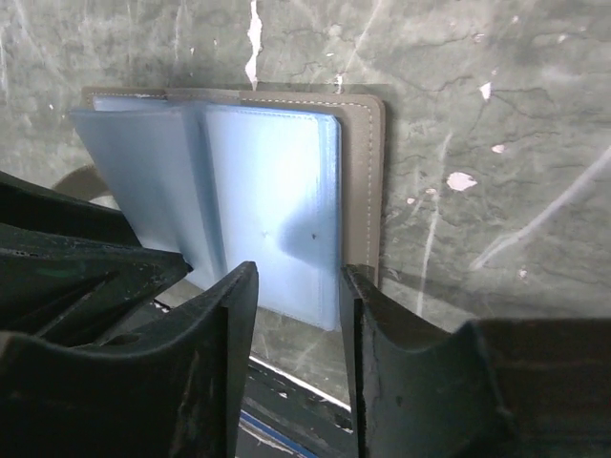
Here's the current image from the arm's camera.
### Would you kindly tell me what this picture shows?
Black gripper parts are close to a flat taupe item with a stitched edge and pale blue panels, lying on a grey marbled surface.

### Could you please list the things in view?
Stitched taupe and pale blue item, black gripper parts, grey marbled surface

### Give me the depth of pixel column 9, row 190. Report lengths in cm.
The distance between the lens and pixel column 9, row 190 is 15.7 cm.

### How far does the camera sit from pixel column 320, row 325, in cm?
The range from the camera to pixel column 320, row 325 is 17.5 cm.

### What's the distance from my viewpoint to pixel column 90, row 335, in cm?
The distance from the camera to pixel column 90, row 335 is 15.6 cm.

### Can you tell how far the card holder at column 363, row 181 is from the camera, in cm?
The camera is separated from the card holder at column 363, row 181 by 13.5 cm.

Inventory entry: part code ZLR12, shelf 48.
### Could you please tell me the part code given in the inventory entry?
The part code is ZLR12.

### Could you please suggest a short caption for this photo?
Gripper over a stitched, blue-panelled item

